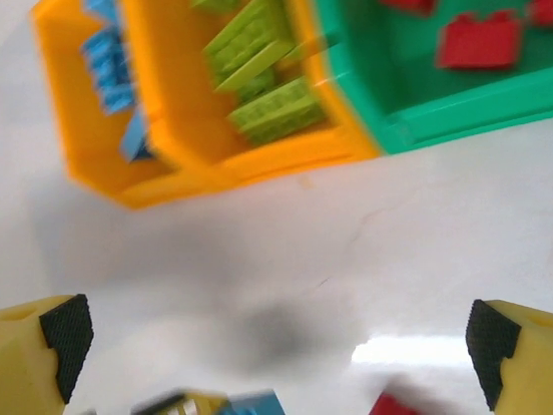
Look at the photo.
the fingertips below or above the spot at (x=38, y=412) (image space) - above
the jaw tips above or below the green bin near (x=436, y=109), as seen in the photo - below
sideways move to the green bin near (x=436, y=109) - right 7.3 centimeters
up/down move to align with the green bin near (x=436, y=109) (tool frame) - up 1.7 centimeters
